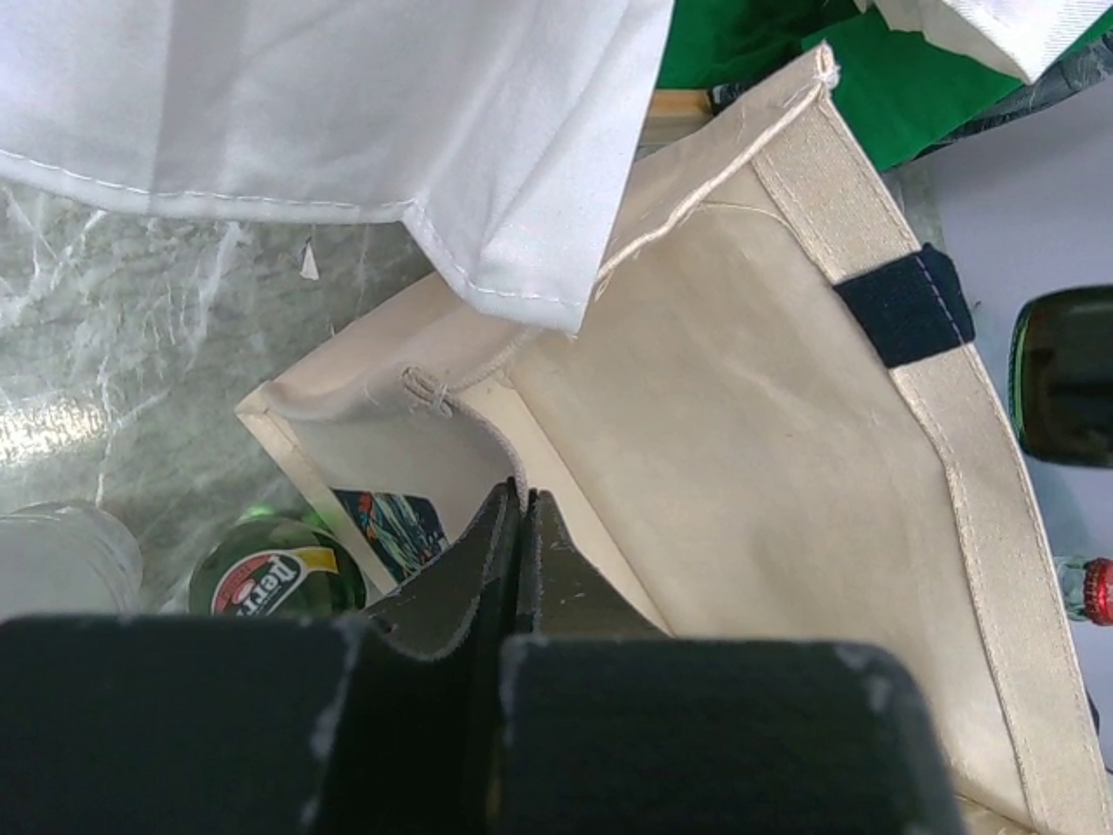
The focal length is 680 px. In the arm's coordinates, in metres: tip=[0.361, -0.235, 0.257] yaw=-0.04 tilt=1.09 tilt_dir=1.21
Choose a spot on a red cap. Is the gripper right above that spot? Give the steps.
Red cap: at (1099, 569)
Spot straight below the gripper: (411, 500)
Gap right in the image ~ 0.272 m
Gap up in the image ~ -0.026 m
Image right, in the arm's axes = (cos(yaw), sin(yaw)) = (cos(-0.04), sin(-0.04)) = (0.999, -0.040)
Image up, in the arm's axes = (-sin(yaw), cos(yaw)) = (0.040, 0.999)
Move = gap right * image right + gap up * image up = 0.272 * (0.999, -0.040) + (-0.026) * (0.040, 0.999) = (0.271, -0.037) m
Target = tip + move = (0.361, -0.235) + (0.271, -0.037) = (0.632, -0.272) m
Length of the move = sqrt(0.271**2 + (-0.037)**2) = 0.274 m
Lined up (within 0.02 m)? 0.274 >= 0.02, so no
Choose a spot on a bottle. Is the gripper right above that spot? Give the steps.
Bottle: at (275, 566)
Spot straight below the gripper: (411, 500)
Gap right in the image ~ -0.032 m
Gap up in the image ~ -0.024 m
Image right, in the arm's axes = (cos(yaw), sin(yaw)) = (cos(-0.04), sin(-0.04)) = (0.999, -0.040)
Image up, in the arm's axes = (-sin(yaw), cos(yaw)) = (0.040, 0.999)
Move = gap right * image right + gap up * image up = -0.032 * (0.999, -0.040) + (-0.024) * (0.040, 0.999) = (-0.033, -0.023) m
Target = tip + move = (0.361, -0.235) + (-0.033, -0.023) = (0.328, -0.258) m
Length of the move = sqrt((-0.033)**2 + (-0.023)**2) = 0.040 m
Lined up (within 0.02 m)? 0.040 >= 0.02, so no
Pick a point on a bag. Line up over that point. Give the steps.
Bag: at (767, 439)
Spot straight below the gripper: (411, 500)
Gap right in the image ~ 0.157 m
Gap up in the image ~ 0.027 m
Image right, in the arm's axes = (cos(yaw), sin(yaw)) = (cos(-0.04), sin(-0.04)) = (0.999, -0.040)
Image up, in the arm's axes = (-sin(yaw), cos(yaw)) = (0.040, 0.999)
Move = gap right * image right + gap up * image up = 0.157 * (0.999, -0.040) + 0.027 * (0.040, 0.999) = (0.158, 0.021) m
Target = tip + move = (0.361, -0.235) + (0.158, 0.021) = (0.519, -0.214) m
Length of the move = sqrt(0.158**2 + 0.021**2) = 0.159 m
Lined up already (within 0.02 m)? 0.159 >= 0.02, so no
